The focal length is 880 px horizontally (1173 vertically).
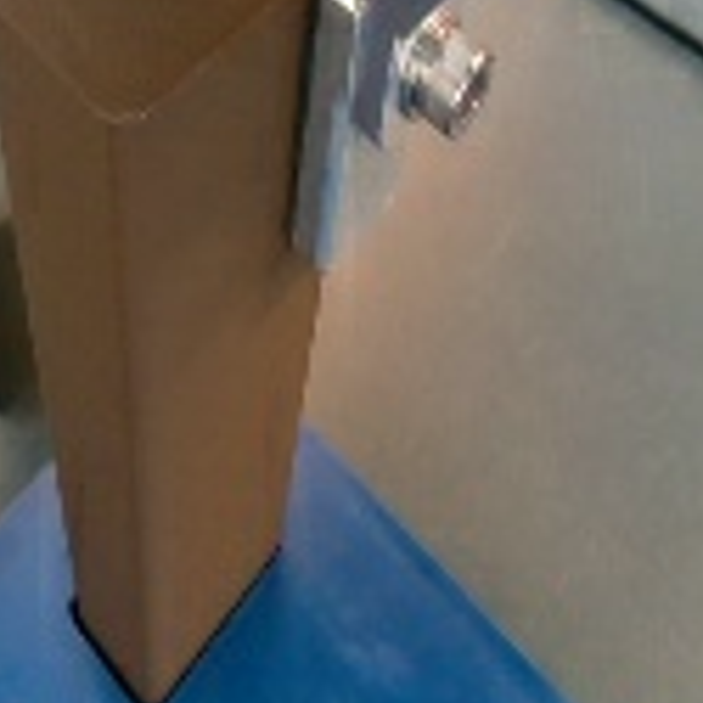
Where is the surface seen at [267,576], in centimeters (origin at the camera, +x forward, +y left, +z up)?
(22.7, 2.2, -4.3)

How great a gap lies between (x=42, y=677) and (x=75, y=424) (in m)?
0.08

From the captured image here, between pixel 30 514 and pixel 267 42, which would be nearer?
pixel 267 42

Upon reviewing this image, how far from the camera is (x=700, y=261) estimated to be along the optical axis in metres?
0.35

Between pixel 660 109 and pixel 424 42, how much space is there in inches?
11.47

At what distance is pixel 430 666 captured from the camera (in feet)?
0.74

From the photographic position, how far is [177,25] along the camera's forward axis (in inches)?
4.42

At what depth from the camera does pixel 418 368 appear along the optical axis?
12.55 inches

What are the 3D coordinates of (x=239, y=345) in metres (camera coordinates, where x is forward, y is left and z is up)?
(0.156, 0.020, 0.001)

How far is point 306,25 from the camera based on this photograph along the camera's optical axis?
0.12 m

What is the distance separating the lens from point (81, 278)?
0.13 m

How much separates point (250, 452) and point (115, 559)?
1.28 inches

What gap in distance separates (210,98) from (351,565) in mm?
136

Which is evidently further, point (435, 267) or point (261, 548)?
point (435, 267)

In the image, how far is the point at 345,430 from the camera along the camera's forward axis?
304 millimetres

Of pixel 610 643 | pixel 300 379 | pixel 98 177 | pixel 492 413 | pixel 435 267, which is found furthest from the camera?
pixel 435 267

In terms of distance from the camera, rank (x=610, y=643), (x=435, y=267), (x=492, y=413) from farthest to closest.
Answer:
(x=435, y=267)
(x=492, y=413)
(x=610, y=643)

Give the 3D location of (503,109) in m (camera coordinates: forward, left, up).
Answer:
(0.375, -0.061, 0.075)

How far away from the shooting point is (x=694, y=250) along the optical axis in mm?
357

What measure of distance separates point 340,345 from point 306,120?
0.18m

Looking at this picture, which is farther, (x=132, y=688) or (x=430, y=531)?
(x=430, y=531)

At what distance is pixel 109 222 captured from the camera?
4.45 inches

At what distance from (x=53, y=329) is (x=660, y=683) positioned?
0.21 m
